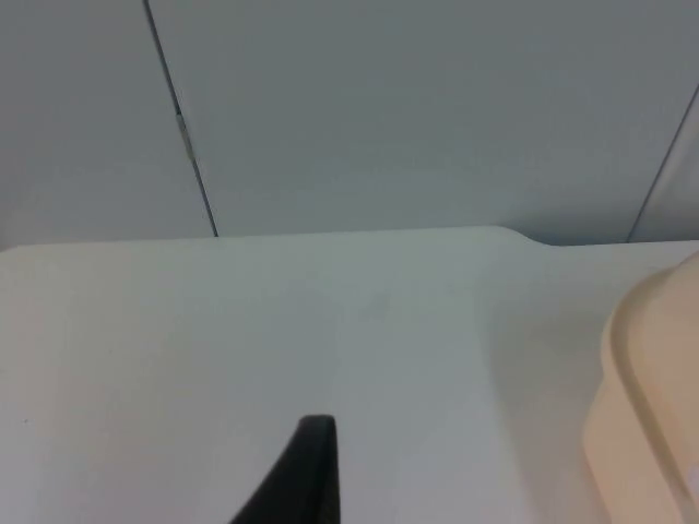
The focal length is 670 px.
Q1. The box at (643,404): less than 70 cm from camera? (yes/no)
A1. yes

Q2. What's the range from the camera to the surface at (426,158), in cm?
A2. approximately 57.0 cm

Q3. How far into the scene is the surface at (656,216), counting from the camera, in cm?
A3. approximately 64.7 cm

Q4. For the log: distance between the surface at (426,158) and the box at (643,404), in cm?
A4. approximately 27.6 cm

